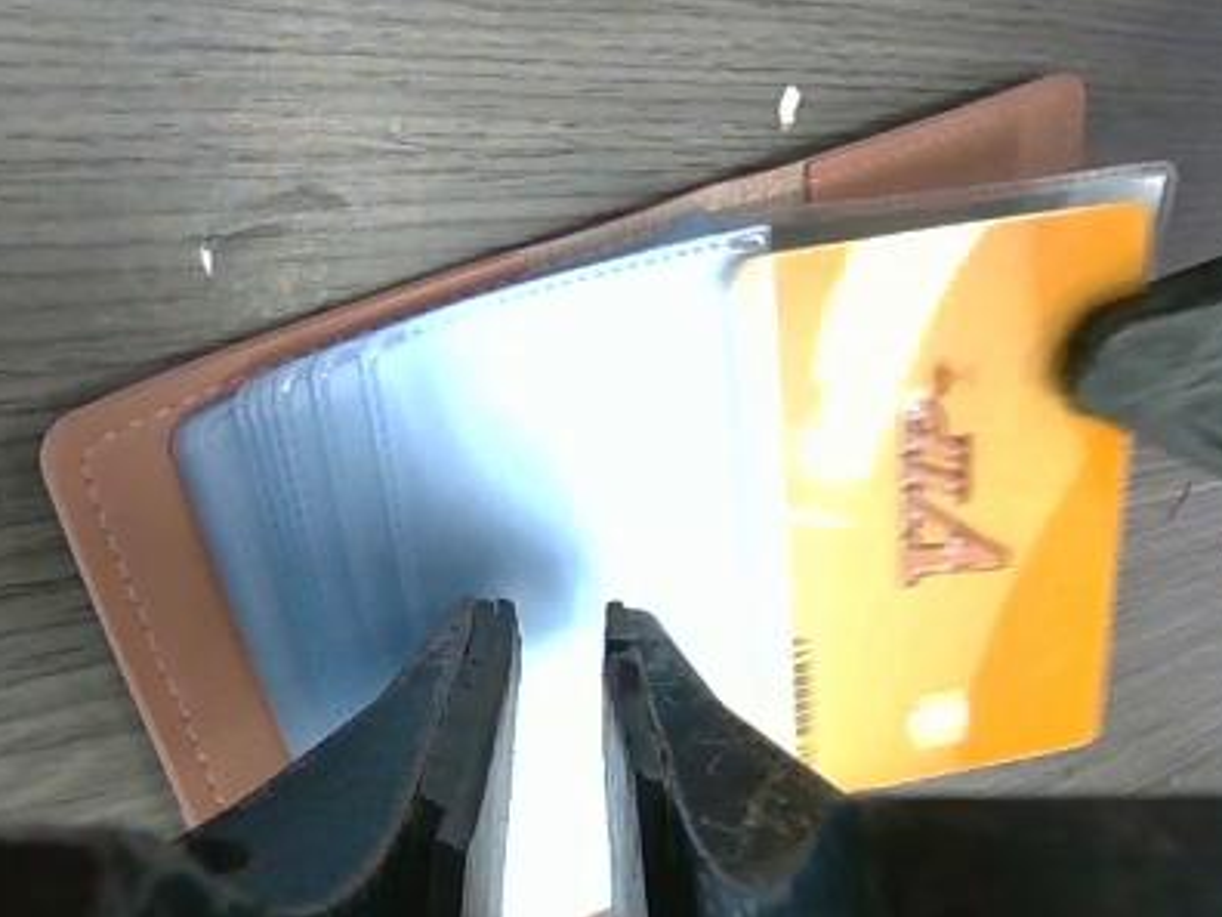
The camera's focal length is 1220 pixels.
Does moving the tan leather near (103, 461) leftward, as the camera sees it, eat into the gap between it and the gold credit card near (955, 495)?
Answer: no
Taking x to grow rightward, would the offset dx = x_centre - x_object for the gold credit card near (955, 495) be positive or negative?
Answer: negative
